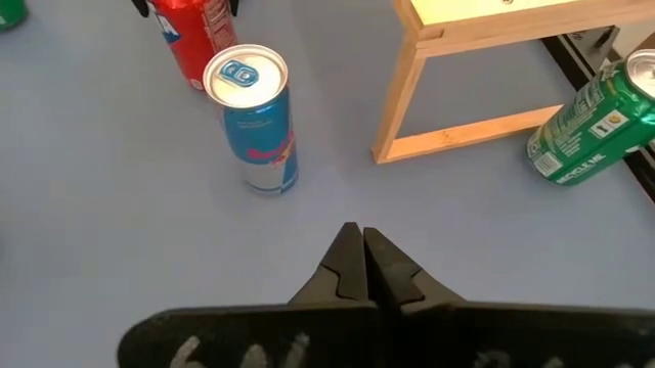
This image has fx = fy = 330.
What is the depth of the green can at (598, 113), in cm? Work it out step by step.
Physical size ~ 6.2 cm
Endpoints: (579, 92), (633, 151)
Size in the image = sqrt((633 - 579)**2 + (151 - 92)**2) = 80 px
Depth = focal length * physical size / size in the image = 330 * 6.2 / 80 = 25.6 cm
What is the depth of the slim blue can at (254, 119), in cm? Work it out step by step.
Physical size ~ 4.4 cm
Endpoints: (222, 123), (289, 116)
Size in the image = sqrt((289 - 222)**2 + (123 - 116)**2) = 67 px
Depth = focal length * physical size / size in the image = 330 * 4.4 / 67 = 21.7 cm
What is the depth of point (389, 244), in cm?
9.0
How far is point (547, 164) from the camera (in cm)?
31.6
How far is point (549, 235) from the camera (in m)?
0.309
